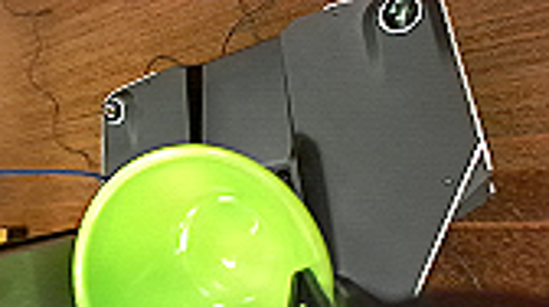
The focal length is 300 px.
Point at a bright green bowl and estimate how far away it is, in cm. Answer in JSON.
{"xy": [197, 236], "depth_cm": 15.7}
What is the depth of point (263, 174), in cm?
12.4
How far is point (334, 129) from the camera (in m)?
0.413
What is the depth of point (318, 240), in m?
0.121
